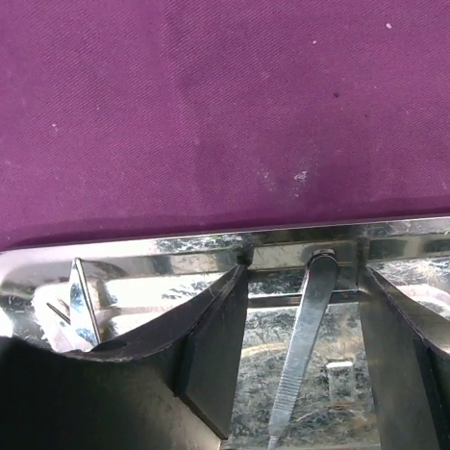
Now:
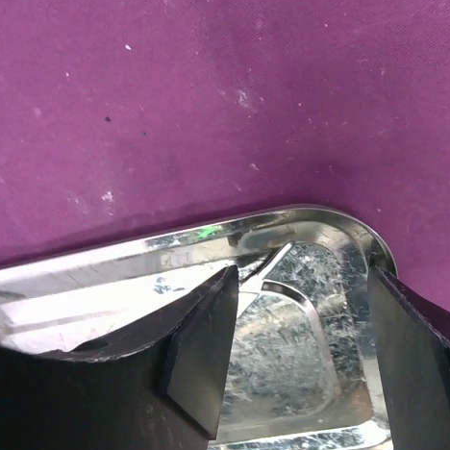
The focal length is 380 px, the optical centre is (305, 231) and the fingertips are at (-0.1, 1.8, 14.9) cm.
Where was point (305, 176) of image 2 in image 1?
out of view
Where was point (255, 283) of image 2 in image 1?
[422, 289]
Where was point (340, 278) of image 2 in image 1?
out of view
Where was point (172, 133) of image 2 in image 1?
[398, 119]
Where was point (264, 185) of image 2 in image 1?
out of view
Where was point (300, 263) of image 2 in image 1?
out of view
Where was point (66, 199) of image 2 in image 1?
[255, 172]
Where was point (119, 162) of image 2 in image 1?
[330, 141]
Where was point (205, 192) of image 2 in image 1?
[406, 186]
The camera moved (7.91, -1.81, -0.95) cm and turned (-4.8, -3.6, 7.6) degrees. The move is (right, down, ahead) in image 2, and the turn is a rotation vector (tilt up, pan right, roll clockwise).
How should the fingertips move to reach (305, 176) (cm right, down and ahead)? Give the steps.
In image 1: out of view, so can't triangulate
Estimated depth ≈ 13.6 cm
Right of the camera = (x − centre x) × depth / focal length = (305 − 305) × 13.6 / 380 = 0.0 cm
Down from the camera = (y − centre y) × depth / focal length = (176 − 231) × 13.6 / 380 = -2.0 cm
From the fingertips = (right, down, depth) − fingertips = (0.0, -2.0, 13.6) − (-0.1, 1.8, 14.9) = (0.1, -3.8, -1.3) cm
Between the fingers? no
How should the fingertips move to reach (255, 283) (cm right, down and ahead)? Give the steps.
In image 1: (422, 289)
Lens distortion: small
Without the rotation = (422, 289) rotated by (4.8, 3.6, -7.6) degrees = (452, 240)
Shift in x = 452 − 255 = 197 px
Pixels from centre = 452 − 305 = 147 px
Depth = (focal length × move right − pixels from centre × move ahead) / shift = (380 × 7.91 − 147 × (-0.95)) / 197 = (3005.8 − (-139.65)) / 197 = 3145.45 / 197 = 16.0 cm
Right of the camera = (x − centre x) × depth / focal length = (255 − 305) × 16.0 / 380 = -2.1 cm
Down from the camera = (y − centre y) × depth / focal length = (283 − 231) × 16.0 / 380 = 2.2 cm
From the fingertips = (right, down, depth) − fingertips = (-2.1, 2.2, 16.0) − (-0.1, 1.8, 14.9) = (-2.0, 0.4, 1.1) cm
Between the fingers? maybe
